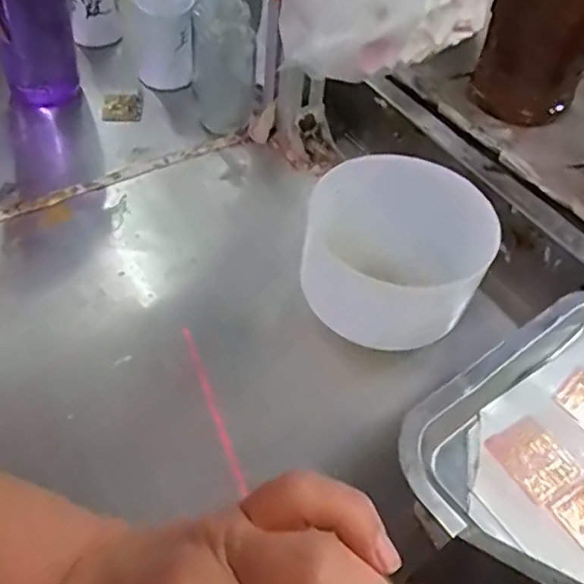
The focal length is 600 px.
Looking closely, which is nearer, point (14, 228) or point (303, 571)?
point (303, 571)

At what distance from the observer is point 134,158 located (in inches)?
20.77

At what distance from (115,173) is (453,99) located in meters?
0.317

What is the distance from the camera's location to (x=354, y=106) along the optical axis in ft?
1.896

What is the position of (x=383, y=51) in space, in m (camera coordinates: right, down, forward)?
(0.055, -0.147, 0.364)

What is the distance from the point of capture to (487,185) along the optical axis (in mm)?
488

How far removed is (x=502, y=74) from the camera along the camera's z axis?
536 millimetres

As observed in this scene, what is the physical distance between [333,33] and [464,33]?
90mm

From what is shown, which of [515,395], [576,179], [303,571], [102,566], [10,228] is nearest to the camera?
[303,571]

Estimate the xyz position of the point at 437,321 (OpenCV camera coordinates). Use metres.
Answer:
(0.093, 0.018, 0.405)

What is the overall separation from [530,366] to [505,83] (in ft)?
0.929

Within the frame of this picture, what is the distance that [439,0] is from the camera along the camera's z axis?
13.81 inches

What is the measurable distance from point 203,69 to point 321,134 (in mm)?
132

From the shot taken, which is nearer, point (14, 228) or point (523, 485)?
point (523, 485)

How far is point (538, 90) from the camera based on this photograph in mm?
533

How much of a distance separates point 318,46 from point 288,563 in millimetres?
271

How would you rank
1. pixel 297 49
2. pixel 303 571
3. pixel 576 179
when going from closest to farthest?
1. pixel 303 571
2. pixel 297 49
3. pixel 576 179

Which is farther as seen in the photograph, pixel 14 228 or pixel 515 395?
pixel 14 228

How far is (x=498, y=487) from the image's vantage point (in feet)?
1.088

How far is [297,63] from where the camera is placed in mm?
338

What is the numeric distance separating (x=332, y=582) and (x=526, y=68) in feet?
1.576

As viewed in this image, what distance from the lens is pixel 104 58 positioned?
0.628 m

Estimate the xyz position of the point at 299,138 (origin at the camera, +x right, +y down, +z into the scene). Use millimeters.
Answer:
(6, -142, 546)
